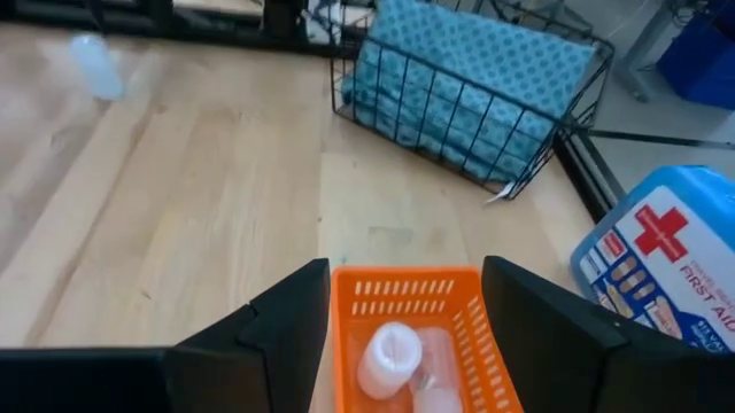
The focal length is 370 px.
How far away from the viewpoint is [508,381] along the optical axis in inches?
9.39

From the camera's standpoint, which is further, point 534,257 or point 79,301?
point 534,257

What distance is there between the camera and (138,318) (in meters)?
0.269

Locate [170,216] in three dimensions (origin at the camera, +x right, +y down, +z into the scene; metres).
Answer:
(-0.177, 0.006, 0.331)

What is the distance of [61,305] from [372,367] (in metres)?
0.232

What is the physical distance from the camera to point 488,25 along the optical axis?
446mm

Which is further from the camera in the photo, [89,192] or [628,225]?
[89,192]

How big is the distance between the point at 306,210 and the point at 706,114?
3.247 m

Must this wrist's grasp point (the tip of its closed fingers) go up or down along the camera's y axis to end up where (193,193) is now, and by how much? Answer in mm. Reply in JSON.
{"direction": "up", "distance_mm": 34}

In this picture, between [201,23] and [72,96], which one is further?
[201,23]

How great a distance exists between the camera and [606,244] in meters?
0.309

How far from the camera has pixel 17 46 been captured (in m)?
0.456

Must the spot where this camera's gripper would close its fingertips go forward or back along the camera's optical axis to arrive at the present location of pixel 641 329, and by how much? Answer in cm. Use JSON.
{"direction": "back", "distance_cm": 4.5}

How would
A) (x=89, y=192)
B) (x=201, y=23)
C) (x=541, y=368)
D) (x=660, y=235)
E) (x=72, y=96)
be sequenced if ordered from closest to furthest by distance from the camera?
1. (x=541, y=368)
2. (x=660, y=235)
3. (x=89, y=192)
4. (x=72, y=96)
5. (x=201, y=23)

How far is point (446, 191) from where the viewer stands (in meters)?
0.403

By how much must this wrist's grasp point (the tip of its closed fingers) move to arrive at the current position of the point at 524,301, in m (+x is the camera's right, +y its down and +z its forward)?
(0.024, 0.002, -0.028)

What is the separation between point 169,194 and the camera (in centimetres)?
34.6

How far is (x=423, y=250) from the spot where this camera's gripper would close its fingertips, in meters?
0.242

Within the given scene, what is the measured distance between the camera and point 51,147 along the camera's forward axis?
0.362 m

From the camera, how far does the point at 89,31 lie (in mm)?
498

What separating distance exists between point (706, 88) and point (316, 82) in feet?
10.309

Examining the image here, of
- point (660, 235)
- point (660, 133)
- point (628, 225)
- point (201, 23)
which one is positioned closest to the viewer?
point (660, 235)

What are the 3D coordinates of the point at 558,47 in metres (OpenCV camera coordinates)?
(0.218, -0.185, 0.423)

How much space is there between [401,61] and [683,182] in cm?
26.9

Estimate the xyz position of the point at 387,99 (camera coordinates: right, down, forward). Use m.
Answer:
(0.021, -0.122, 0.410)

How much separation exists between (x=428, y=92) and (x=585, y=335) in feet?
1.032

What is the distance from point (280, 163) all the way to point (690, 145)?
2748 millimetres
